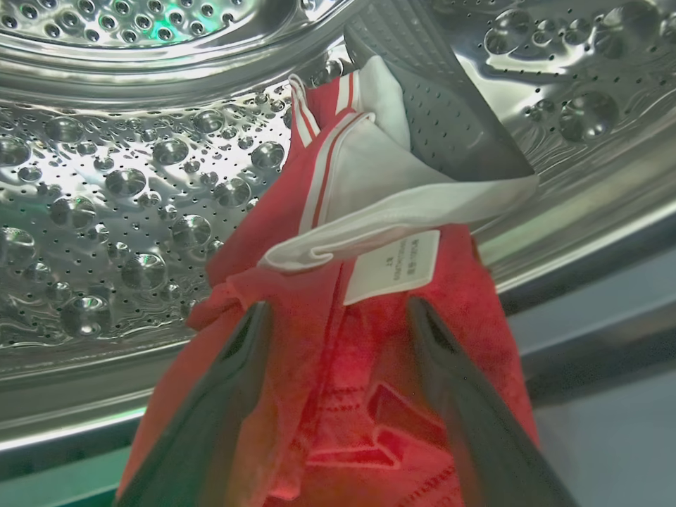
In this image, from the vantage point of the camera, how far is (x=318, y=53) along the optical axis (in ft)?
0.872

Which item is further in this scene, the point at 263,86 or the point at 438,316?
the point at 263,86

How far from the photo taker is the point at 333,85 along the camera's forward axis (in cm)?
23.4

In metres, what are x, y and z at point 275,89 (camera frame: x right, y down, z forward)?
(-0.048, -0.128, 0.273)

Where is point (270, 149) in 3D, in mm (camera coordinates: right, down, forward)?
(-49, -76, 256)

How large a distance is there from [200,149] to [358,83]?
12.4cm

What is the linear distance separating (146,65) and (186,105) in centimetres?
4.0

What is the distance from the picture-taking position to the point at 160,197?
23.6cm

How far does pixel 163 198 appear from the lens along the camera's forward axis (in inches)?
9.31

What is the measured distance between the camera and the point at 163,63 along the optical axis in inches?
10.50

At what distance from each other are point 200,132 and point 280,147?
0.211ft

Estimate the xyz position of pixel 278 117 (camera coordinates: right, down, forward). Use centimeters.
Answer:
(-4.5, -10.3, 26.4)

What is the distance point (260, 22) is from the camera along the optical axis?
0.263 meters

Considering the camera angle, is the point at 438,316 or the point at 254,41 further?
the point at 254,41

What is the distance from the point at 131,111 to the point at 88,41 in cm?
5.4

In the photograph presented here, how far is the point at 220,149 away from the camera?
10.11 inches

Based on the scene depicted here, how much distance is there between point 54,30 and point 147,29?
6.3 cm

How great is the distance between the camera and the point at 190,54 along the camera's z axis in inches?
10.53

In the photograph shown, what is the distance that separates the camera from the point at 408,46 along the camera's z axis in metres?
0.213

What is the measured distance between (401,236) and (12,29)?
0.308 metres
